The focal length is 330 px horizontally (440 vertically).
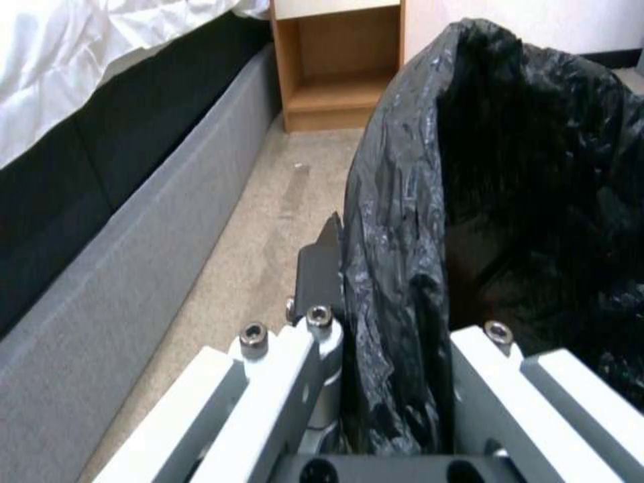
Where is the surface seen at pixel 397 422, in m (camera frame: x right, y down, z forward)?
(0.021, 0.038, 0.091)

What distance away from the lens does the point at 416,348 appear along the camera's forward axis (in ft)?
0.301

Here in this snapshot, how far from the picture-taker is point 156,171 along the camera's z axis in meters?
0.608

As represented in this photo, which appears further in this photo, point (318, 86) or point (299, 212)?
point (318, 86)

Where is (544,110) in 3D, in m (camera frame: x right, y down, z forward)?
(0.111, -0.049, 0.163)

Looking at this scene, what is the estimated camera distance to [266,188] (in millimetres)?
902

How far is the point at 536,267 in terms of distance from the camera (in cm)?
20.2

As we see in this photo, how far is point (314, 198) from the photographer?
2.776ft

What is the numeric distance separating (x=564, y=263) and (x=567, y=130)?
0.063m

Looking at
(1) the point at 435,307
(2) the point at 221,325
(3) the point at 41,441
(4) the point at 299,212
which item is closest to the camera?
(1) the point at 435,307

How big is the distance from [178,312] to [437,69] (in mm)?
606

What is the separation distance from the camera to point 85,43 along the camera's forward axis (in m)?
0.395

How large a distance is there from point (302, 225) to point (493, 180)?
0.606 metres

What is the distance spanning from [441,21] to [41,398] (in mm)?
1345

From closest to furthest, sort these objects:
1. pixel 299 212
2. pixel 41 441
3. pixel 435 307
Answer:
pixel 435 307
pixel 41 441
pixel 299 212

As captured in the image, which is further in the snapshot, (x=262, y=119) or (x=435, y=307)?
(x=262, y=119)

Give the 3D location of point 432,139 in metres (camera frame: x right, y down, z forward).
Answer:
(0.037, -0.025, 0.109)

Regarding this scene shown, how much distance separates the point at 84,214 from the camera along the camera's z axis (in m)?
0.466

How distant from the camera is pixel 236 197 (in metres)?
0.854

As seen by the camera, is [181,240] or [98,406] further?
[181,240]

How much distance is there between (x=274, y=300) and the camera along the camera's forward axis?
0.625m

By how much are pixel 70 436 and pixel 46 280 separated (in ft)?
0.496

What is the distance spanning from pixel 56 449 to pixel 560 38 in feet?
5.208
